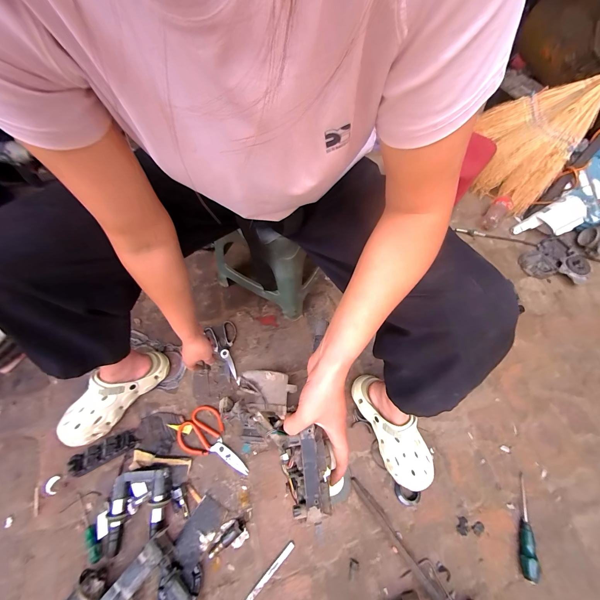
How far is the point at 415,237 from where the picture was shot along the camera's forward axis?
0.988 feet

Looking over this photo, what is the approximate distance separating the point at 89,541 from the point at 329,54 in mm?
895

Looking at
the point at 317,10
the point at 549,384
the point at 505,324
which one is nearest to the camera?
the point at 317,10

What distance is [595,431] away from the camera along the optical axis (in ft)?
2.28

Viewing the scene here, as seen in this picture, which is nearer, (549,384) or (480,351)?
(480,351)

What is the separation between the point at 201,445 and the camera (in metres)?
0.65

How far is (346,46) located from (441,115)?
0.297ft

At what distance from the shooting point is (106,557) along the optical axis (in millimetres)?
546

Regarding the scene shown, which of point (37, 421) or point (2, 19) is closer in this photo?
point (2, 19)

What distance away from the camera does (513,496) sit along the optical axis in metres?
0.63

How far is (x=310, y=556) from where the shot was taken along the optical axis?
567 mm

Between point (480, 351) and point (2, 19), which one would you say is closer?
point (2, 19)

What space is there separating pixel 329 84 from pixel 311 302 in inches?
27.69

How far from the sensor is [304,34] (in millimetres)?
154

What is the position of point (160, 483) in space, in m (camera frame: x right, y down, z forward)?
(-0.308, 0.405, 0.587)

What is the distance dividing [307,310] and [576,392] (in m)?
0.79

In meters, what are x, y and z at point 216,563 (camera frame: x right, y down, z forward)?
(-0.176, 0.558, 0.561)

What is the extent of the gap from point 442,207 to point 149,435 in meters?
0.78

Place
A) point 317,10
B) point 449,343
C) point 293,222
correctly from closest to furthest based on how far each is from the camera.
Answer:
point 317,10 < point 449,343 < point 293,222

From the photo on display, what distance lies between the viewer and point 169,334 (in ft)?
2.63

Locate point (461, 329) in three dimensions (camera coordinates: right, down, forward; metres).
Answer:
(0.180, 0.033, 0.294)

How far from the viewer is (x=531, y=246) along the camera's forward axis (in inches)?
39.32

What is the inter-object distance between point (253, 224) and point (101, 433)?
0.62m
